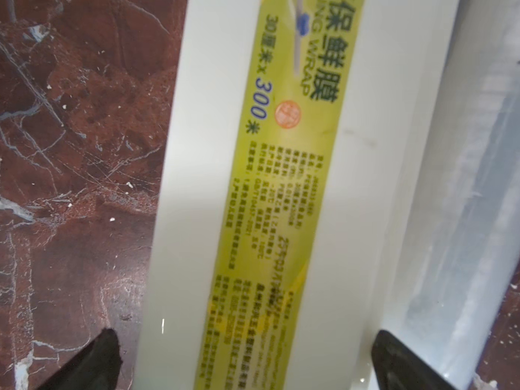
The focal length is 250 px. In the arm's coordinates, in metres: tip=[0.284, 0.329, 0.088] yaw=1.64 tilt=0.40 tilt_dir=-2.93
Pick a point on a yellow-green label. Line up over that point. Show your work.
Yellow-green label: pixel (310, 11)
Where the gripper would land: (246, 339)
Error right in the image ≈ 0.020 m
Error up in the image ≈ 0.106 m
Image right, in the arm's axes = (cos(yaw), sin(yaw)) = (cos(1.64), sin(1.64)) = (-0.069, 0.998)
Image up, in the arm's axes = (-sin(yaw), cos(yaw)) = (-0.998, -0.069)
Move = error right * image right + error up * image up = 0.020 * (-0.069, 0.998) + 0.106 * (-0.998, -0.069) = (-0.107, 0.013) m
Goal = tip + move = (0.284, 0.329) + (-0.107, 0.013) = (0.177, 0.342) m
Distance to move = sqrt((-0.107)^2 + 0.013^2) = 0.108 m
Lined up already (within 0.02 m)? 0.108 >= 0.02, so no
